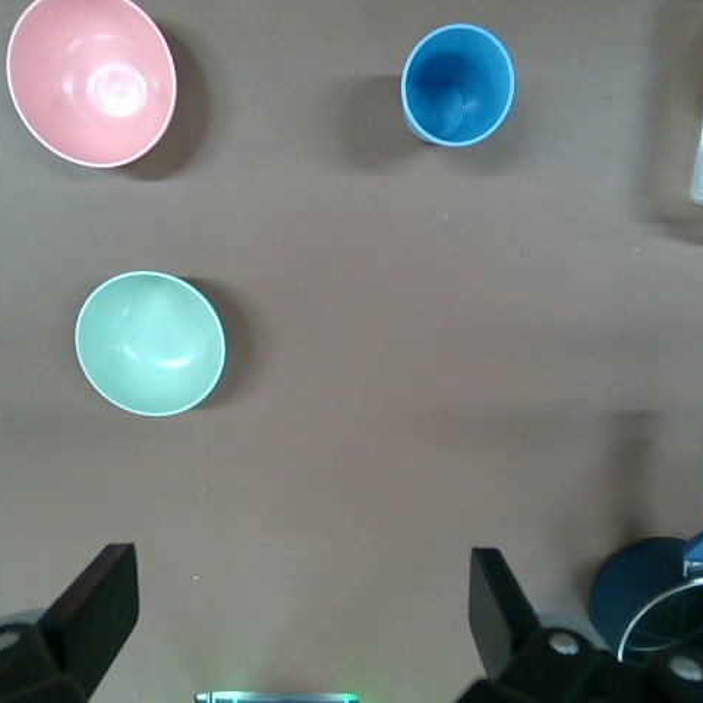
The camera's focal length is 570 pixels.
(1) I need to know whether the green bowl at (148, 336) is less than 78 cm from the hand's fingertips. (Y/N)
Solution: Y
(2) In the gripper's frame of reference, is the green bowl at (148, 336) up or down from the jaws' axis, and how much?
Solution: up by 3.6 cm
